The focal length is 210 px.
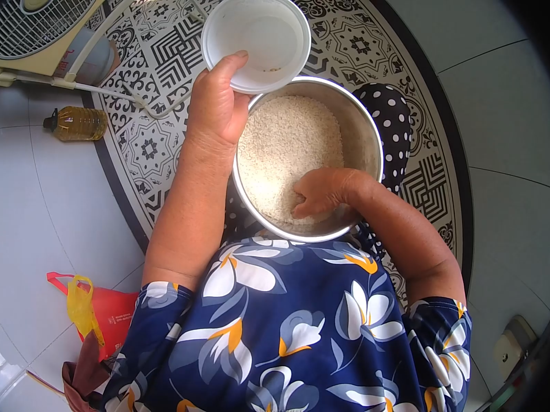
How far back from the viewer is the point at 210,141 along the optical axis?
205 mm

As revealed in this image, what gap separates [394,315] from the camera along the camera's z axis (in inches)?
7.40

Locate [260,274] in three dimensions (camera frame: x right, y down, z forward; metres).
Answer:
(-0.015, 0.075, 0.226)

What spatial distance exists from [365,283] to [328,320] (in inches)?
2.56

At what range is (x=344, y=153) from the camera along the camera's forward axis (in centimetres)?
40.2

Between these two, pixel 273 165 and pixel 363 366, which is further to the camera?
pixel 273 165

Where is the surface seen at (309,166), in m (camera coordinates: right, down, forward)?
(0.065, -0.075, 0.396)

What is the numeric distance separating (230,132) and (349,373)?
27.0 centimetres

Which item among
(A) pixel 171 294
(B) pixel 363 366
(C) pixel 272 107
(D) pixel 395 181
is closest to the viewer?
(B) pixel 363 366

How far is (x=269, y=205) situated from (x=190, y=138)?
0.19 metres

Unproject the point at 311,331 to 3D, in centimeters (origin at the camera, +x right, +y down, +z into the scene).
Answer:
(4.0, 12.6, 18.6)

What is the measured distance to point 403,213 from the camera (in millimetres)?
242

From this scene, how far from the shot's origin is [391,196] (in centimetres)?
25.9

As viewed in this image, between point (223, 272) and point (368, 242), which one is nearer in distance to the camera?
point (223, 272)

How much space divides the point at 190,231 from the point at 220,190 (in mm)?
59

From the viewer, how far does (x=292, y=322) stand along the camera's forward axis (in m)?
0.20

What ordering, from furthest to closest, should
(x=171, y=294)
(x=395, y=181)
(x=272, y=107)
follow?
(x=395, y=181)
(x=272, y=107)
(x=171, y=294)

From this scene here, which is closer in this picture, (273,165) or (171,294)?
(171,294)

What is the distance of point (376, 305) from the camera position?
208 mm

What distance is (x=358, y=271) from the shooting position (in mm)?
234

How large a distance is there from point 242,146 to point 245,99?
0.10 m

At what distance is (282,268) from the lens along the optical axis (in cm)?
24.1

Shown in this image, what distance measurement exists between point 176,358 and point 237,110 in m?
0.27
